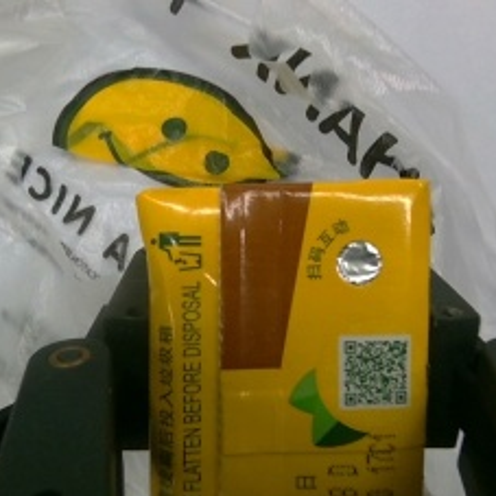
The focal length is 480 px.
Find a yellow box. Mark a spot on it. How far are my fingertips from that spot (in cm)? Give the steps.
Where the fingertips would meet: pixel (281, 289), depth ~ 11.2 cm
Yellow box: pixel (287, 263), depth ~ 7.3 cm
Ahead = object depth - fingertip depth = 7.3 - 11.2 = -3.9 cm
Right of the fingertips ~ -0.2 cm
Down from the fingertips ~ -0.6 cm
Distance = sqrt(ahead**2 + right**2 + down**2) = sqrt((-3.9)**2 + (-0.2)**2 + (-0.6)**2) = 4.0 cm
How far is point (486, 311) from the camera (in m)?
0.206
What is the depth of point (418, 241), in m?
0.074
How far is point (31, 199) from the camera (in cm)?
21.9
